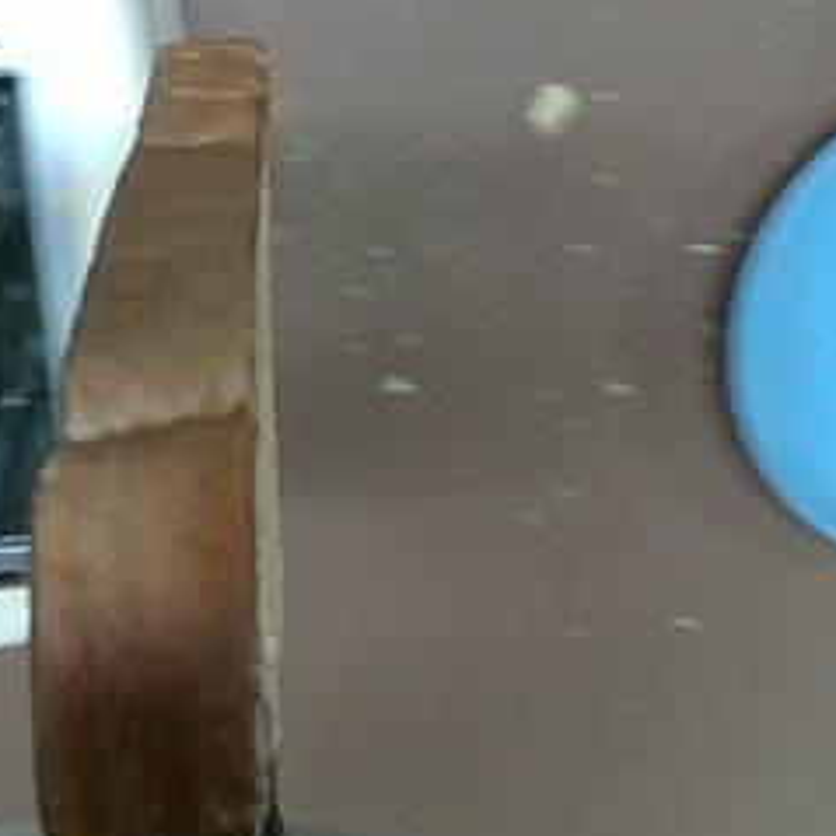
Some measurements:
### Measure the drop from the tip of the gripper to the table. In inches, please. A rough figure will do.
approximately 14 inches

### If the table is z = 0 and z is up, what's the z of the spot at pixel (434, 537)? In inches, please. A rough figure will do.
approximately 0 inches

